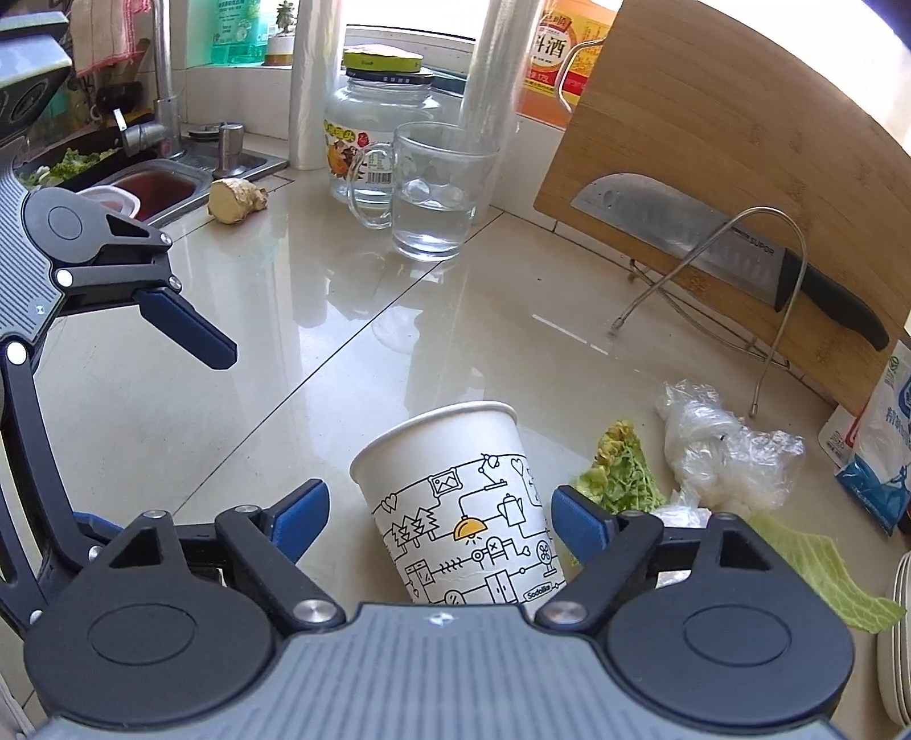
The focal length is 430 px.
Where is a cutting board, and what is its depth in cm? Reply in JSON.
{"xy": [712, 114], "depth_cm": 22.3}
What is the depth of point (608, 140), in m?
0.264
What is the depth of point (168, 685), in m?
0.032
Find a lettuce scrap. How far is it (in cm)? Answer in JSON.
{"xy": [621, 473], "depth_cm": 18.8}
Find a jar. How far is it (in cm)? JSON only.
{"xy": [370, 131], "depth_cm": 31.4}
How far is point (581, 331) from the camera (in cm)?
30.7
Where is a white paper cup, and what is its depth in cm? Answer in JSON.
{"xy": [462, 501], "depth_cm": 13.4}
